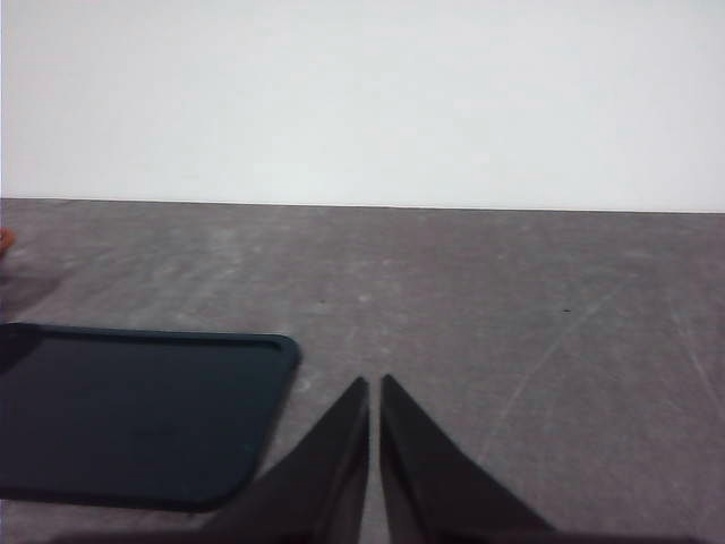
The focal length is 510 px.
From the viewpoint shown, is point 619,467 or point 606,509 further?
point 619,467

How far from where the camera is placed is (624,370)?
0.384 m

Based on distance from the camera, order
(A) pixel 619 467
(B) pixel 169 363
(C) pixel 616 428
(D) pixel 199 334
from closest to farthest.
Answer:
(A) pixel 619 467, (C) pixel 616 428, (B) pixel 169 363, (D) pixel 199 334

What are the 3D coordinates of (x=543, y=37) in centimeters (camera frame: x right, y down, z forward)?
(20.7, -28.1, 62.0)

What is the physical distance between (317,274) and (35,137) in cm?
50.3

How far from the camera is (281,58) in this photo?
65.5cm

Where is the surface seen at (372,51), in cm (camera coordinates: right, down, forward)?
(0.1, -27.5, 64.2)

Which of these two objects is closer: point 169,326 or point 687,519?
point 687,519

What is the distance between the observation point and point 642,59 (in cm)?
62.2

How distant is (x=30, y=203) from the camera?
748 mm

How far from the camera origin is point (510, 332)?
0.432 metres

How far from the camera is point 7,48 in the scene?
26.70 inches

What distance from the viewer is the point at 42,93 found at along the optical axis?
2.300 ft

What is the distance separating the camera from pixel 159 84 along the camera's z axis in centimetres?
68.2

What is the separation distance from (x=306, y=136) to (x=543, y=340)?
43.1 centimetres

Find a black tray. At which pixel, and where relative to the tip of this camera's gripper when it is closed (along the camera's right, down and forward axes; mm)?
(125, 414), offset (-163, 65, 214)

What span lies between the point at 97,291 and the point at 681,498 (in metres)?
0.500

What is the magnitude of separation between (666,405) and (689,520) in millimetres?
97
